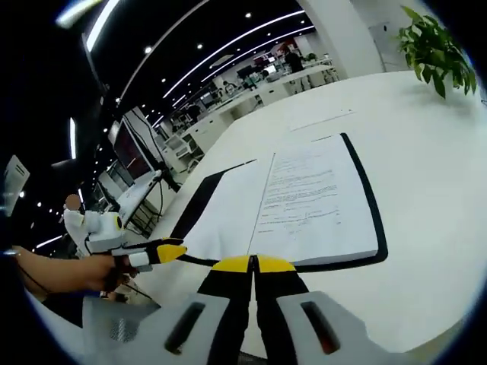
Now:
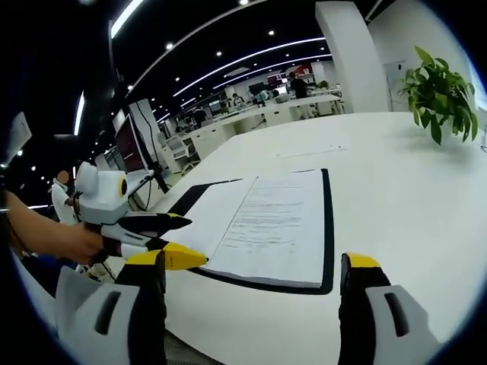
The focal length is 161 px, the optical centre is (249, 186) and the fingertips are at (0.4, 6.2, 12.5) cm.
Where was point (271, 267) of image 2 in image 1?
[320, 244]
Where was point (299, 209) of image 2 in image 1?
[332, 176]
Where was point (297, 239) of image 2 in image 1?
[340, 207]
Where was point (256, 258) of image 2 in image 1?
[300, 238]
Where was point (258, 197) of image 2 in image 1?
[282, 173]
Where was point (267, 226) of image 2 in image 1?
[302, 201]
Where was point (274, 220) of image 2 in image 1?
[308, 193]
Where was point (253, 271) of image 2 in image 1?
[302, 252]
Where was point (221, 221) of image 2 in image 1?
[249, 206]
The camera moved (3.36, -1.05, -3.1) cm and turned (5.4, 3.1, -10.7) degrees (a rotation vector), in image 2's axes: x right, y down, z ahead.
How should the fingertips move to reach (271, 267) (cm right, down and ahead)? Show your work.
In image 1: (320, 244)
Lens distortion: too large to triangulate
Depth by eye ≈ 20.8 cm
Right of the camera ≈ 3.1 cm
Down from the camera ≈ 11.6 cm
Offset = (right, down, depth) - fingertips = (3.1, 11.6, 20.8) - (0.4, 6.2, 12.5) = (2.7, 5.4, 8.3) cm
Between the fingers? no
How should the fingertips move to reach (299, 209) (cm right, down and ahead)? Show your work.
In image 1: (332, 176)
Lens distortion: too large to triangulate
Depth by eye ≈ 29.1 cm
Right of the camera ≈ 9.4 cm
Down from the camera ≈ 4.3 cm
Offset = (right, down, depth) - fingertips = (9.4, 4.3, 29.1) - (0.4, 6.2, 12.5) = (9.0, -1.9, 16.6) cm
Between the fingers? no
